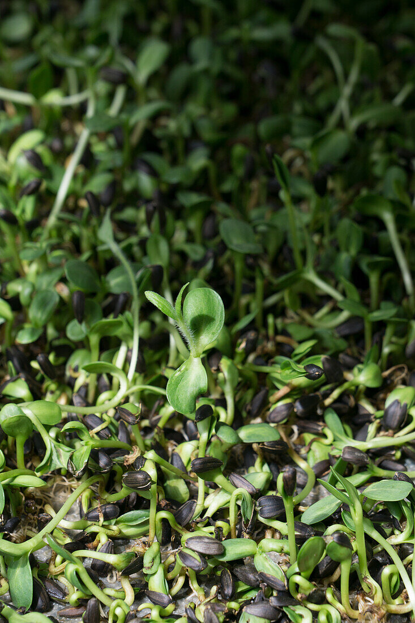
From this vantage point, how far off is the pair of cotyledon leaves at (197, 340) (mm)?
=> Estimated at 241 millimetres.
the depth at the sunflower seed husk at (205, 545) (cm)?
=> The sunflower seed husk at (205, 545) sits about 24.1 centimetres away.
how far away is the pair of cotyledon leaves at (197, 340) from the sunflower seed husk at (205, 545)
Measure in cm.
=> Roughly 6.2 centimetres.
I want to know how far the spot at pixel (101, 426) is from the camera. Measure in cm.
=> Somewhere near 27.1 centimetres.
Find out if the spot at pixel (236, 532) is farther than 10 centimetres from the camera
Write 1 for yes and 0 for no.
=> 1
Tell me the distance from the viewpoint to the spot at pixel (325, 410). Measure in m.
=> The depth is 0.288 metres.
